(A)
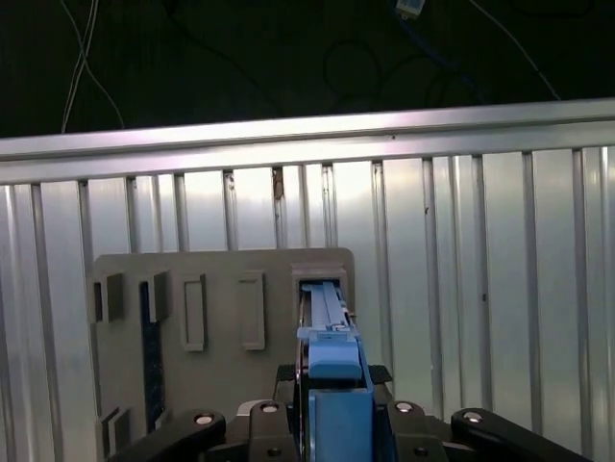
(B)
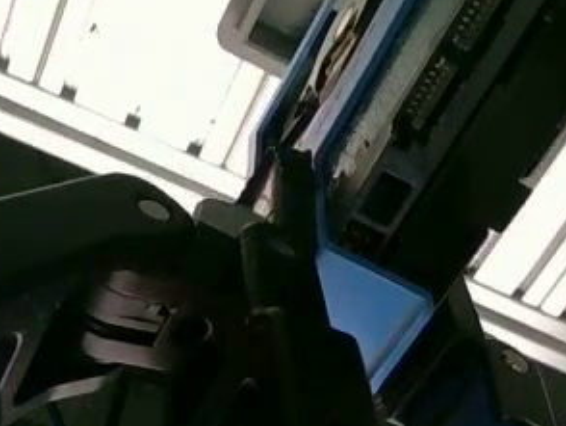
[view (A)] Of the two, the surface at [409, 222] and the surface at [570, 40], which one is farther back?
The surface at [570, 40].
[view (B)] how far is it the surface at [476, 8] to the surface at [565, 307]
Roughly 45.7cm.
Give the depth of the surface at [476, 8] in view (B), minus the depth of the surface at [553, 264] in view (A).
-19.6cm.
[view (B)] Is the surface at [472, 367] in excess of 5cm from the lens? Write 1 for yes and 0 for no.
1
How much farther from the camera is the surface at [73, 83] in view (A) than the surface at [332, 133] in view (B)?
100.0cm.
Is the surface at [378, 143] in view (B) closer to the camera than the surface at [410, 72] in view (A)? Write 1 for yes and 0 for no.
1
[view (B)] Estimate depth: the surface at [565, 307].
Roughly 52.1cm.
